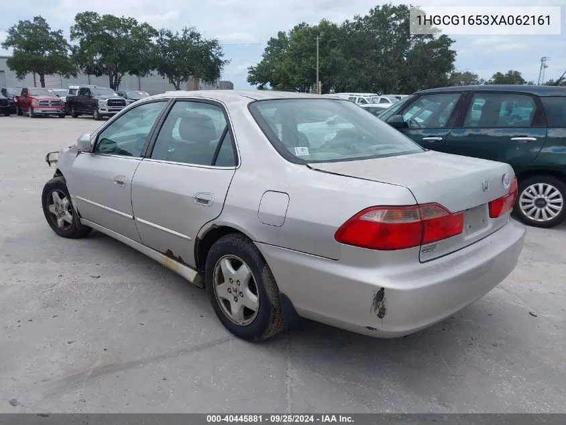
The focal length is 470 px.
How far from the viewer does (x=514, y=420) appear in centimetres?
229

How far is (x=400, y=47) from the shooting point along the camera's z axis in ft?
171

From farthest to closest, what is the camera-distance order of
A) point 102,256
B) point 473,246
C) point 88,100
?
point 88,100 > point 102,256 > point 473,246

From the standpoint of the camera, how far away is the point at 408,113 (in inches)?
250

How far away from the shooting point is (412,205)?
224 centimetres

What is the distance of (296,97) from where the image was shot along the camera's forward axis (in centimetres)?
350

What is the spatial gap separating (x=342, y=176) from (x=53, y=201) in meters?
3.70

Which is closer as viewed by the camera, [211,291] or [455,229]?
[455,229]

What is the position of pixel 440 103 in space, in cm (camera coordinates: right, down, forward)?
(204, -142, 605)

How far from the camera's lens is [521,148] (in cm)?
545

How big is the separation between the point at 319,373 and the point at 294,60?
63.0 metres

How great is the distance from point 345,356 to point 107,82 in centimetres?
6085

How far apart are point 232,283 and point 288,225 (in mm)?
688

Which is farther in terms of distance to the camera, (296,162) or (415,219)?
(296,162)

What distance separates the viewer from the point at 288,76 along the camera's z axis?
62719 mm

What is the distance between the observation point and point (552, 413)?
2337mm

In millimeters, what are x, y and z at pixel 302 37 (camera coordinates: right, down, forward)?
(2500, -22825, 61156)

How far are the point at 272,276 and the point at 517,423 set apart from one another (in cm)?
142

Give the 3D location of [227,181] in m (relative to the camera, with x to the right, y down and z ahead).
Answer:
(-0.34, -0.19, 2.87)

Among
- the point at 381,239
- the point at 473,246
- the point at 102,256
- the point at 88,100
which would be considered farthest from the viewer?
the point at 88,100

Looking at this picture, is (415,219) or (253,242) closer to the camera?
(415,219)

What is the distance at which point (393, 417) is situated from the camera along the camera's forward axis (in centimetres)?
232

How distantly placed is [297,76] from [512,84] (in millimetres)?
56310
